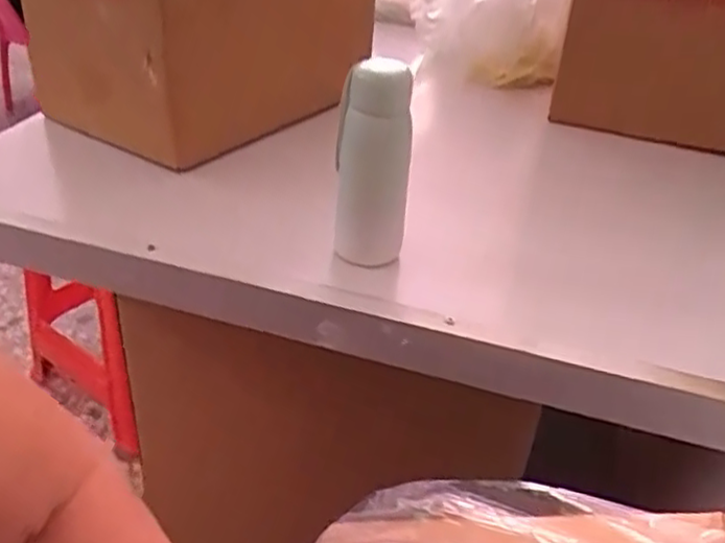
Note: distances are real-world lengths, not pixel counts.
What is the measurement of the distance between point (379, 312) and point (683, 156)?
1.680ft

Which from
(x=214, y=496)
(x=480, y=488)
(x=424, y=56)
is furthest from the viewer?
(x=424, y=56)

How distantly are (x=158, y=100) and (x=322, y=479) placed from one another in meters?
0.449

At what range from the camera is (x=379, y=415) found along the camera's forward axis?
2.292 feet

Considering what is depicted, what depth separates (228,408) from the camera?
82.1cm

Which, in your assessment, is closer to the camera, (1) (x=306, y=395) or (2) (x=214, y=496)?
(1) (x=306, y=395)

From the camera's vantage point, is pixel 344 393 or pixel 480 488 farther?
pixel 344 393

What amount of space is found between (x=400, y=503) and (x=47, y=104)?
684 mm

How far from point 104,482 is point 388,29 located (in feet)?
3.428

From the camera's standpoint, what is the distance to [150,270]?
64.9 cm

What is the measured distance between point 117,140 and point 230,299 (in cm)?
28.2

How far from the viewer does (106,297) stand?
3.501 ft

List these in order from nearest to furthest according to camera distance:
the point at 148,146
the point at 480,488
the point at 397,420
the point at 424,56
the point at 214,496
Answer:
the point at 480,488 < the point at 397,420 < the point at 148,146 < the point at 214,496 < the point at 424,56

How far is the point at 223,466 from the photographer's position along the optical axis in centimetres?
85.2

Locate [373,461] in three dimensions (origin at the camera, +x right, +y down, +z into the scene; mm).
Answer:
(12, 199, 743)

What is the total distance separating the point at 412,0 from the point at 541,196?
15.24 inches

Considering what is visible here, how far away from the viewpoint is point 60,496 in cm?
32.4

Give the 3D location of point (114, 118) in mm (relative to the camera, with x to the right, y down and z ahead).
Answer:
(-275, -170, 784)

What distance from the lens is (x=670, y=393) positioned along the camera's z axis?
55.4 centimetres

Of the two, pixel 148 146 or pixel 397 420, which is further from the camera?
pixel 148 146

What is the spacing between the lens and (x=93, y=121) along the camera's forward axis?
0.809 m

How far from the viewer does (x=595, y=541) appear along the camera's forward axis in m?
0.346

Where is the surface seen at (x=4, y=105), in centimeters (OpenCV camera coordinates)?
(-123.1, -57.0, 243.2)
